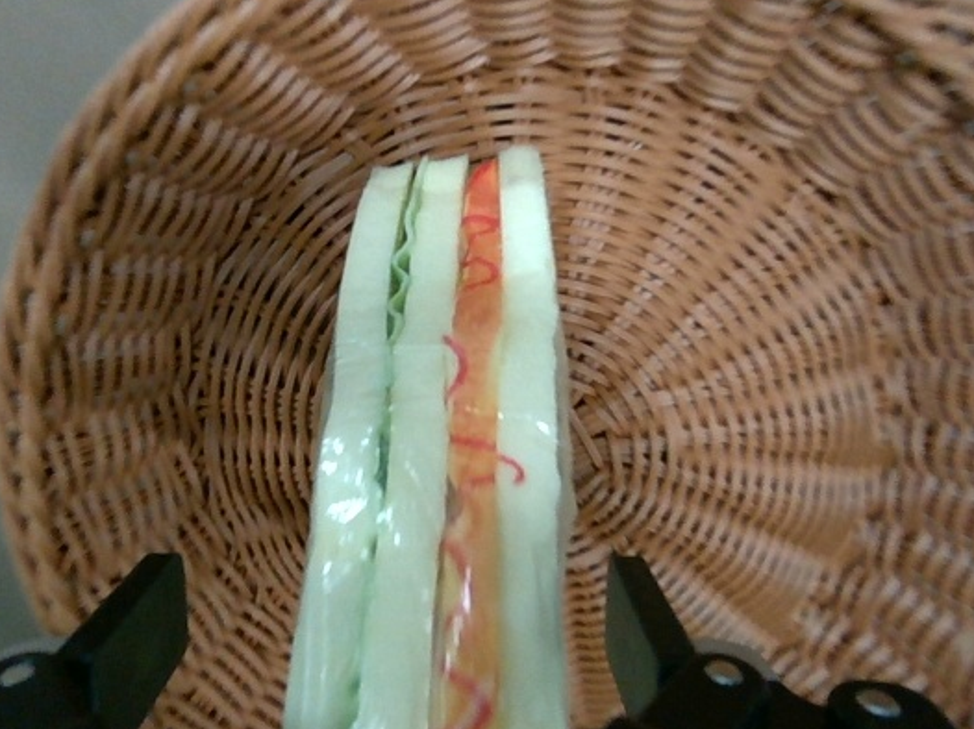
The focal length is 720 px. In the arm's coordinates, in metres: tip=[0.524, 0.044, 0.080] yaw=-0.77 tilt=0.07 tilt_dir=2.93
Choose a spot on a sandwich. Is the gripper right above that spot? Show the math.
Sandwich: at (450, 494)
Where the gripper would land: (401, 566)
Error right in the image ≈ 0.013 m
Error up in the image ≈ 0.025 m
Image right, in the arm's axes = (cos(yaw), sin(yaw)) = (cos(-0.77), sin(-0.77)) = (0.718, -0.696)
Image up, in the arm's axes = (-sin(yaw), cos(yaw)) = (0.696, 0.718)
Move = error right · image right + error up · image up = 0.013 · (0.718, -0.696) + 0.025 · (0.696, 0.718) = (0.027, 0.009) m
New position = tip + move = (0.524, 0.044) + (0.027, 0.009) = (0.551, 0.053) m
Distance to move = √(0.027² + 0.009²) = 0.028 m
Lined up (within 0.02 m)? 0.028 ≥ 0.02, so no
